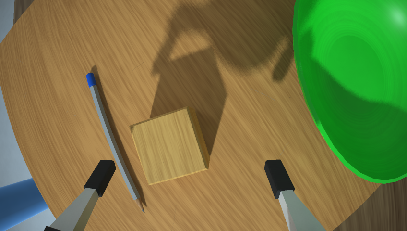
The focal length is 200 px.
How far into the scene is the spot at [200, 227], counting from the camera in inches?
6.6 inches

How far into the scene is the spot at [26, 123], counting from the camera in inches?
7.2 inches

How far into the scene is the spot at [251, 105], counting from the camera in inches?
6.6 inches

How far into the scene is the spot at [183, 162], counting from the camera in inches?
5.0 inches

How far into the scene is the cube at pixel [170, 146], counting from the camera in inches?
5.0 inches

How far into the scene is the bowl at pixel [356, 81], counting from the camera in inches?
6.2 inches

